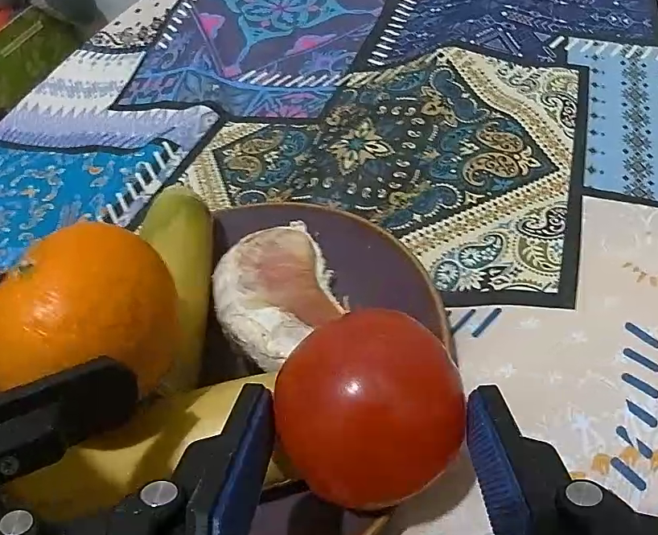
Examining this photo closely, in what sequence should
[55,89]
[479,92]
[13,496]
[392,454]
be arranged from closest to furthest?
[392,454]
[13,496]
[479,92]
[55,89]

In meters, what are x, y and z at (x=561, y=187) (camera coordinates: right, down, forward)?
(0.110, -0.039, 0.217)

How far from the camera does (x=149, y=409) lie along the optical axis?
140 mm

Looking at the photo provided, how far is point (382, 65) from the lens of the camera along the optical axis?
321 millimetres

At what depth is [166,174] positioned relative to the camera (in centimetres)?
30.2

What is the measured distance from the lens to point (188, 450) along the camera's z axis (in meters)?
0.091

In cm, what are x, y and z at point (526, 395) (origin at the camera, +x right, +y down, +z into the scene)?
(6.3, 4.1, 14.7)

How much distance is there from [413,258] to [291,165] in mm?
126

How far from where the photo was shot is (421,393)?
10.6 centimetres

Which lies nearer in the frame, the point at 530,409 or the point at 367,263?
the point at 530,409

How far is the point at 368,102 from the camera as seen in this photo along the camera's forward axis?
0.976 feet

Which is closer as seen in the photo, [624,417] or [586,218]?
[624,417]

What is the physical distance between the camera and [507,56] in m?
0.274

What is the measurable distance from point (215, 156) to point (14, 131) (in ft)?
0.845

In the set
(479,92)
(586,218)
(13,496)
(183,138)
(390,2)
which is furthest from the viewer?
(390,2)

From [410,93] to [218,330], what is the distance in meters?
0.181

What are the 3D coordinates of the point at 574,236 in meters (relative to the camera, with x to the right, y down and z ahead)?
(0.100, -0.013, 0.185)

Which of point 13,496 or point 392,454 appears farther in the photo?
point 13,496

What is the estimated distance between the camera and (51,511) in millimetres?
126

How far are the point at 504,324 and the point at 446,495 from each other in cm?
6.5

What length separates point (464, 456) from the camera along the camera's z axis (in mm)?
142

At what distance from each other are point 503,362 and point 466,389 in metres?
0.016

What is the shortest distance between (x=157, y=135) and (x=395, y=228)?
20.1cm
